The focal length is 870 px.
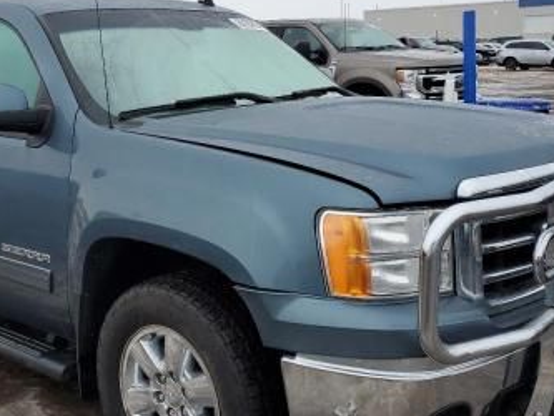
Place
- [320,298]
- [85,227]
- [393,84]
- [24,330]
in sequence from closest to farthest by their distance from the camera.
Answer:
[320,298], [85,227], [24,330], [393,84]

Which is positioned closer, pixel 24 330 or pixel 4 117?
pixel 4 117

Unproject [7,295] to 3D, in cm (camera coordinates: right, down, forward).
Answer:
(-116, 38, 369)

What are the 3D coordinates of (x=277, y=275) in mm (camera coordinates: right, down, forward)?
(-1, 202, 2634)

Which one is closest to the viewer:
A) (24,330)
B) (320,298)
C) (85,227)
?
(320,298)

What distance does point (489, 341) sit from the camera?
2619 mm

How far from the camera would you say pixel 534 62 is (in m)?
40.9

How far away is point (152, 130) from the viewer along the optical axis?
316cm

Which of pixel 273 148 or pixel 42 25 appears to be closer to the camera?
pixel 273 148

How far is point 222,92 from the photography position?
12.2ft

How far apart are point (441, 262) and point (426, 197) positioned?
7.7 inches

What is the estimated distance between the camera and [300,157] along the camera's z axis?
2762 mm

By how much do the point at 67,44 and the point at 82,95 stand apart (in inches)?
13.0

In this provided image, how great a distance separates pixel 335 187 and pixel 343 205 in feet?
0.24

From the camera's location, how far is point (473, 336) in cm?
263

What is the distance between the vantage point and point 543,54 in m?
40.5

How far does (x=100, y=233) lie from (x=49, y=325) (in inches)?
27.3

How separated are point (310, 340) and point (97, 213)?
978mm

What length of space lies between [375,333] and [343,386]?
193 mm

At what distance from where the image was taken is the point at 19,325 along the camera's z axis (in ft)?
13.2

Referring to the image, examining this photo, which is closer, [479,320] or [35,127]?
[479,320]

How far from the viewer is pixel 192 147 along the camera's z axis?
2953 millimetres

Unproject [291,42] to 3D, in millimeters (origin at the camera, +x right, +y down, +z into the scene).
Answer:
(204, -2344, 12478)
